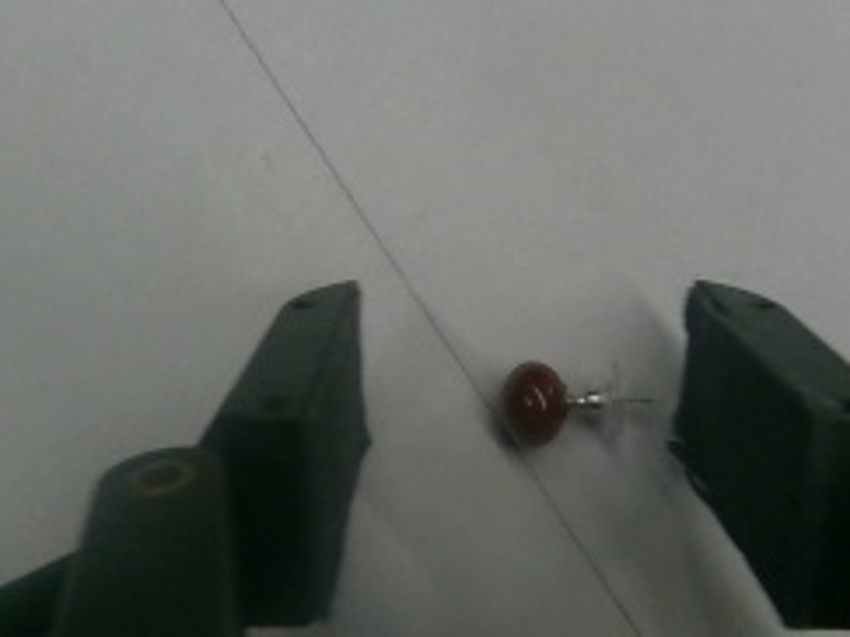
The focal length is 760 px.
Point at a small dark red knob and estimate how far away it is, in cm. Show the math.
Position in the image: (536, 404)
Endpoints: (536, 362), (536, 442)
Apparent size = 442 − 362 = 80 px
Real size ≈ 1.1 cm
Distance from the camera = focal length × real size ÷ apparent size = 760 × 1.1 ÷ 80 = 10.5 cm
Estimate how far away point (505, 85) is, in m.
0.126
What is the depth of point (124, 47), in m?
0.128
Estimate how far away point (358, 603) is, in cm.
10.0
